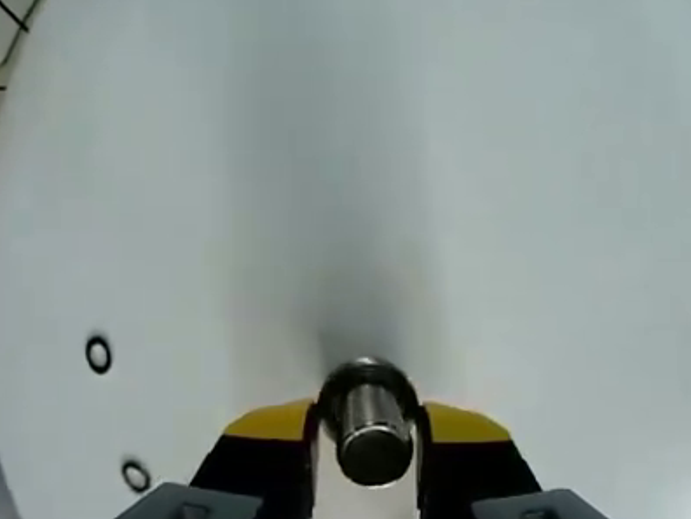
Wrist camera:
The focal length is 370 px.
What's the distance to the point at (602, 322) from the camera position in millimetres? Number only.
144
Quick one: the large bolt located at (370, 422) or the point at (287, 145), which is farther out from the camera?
point at (287, 145)
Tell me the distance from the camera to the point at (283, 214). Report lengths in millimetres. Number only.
157
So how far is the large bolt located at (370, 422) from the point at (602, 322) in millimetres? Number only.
132
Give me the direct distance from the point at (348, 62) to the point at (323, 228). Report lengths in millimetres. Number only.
87
